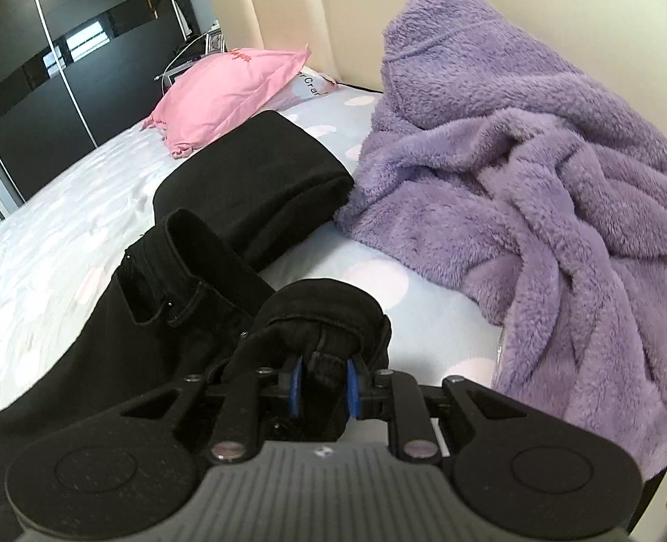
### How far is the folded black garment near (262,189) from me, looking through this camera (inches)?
Roughly 12.4in.

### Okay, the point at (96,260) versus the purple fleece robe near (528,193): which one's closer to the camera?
The nearer one is the purple fleece robe near (528,193).

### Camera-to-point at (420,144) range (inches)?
It's 13.1in away.

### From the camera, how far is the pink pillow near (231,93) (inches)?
26.6in or so.

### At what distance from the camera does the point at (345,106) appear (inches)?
Around 26.8in.

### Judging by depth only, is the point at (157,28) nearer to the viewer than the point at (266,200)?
no

